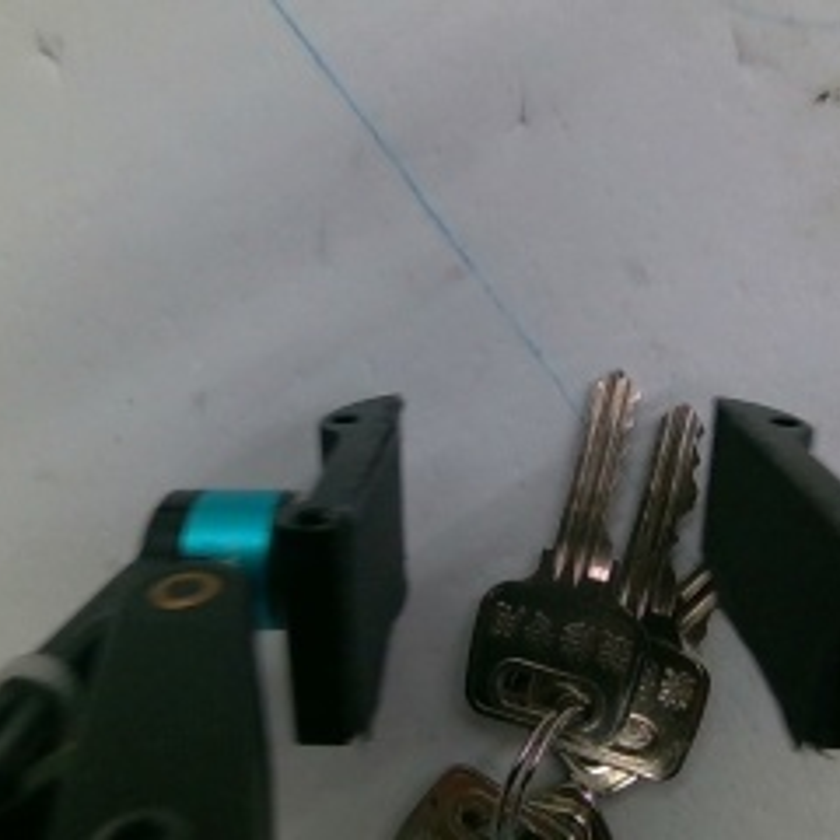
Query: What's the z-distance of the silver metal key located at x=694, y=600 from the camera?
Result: Its depth is about 11.0 cm.
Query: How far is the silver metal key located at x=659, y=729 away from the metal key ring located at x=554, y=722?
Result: About 1.5 cm, straight-line.
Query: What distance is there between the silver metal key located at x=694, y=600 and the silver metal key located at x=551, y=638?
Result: I get 2.2 cm.
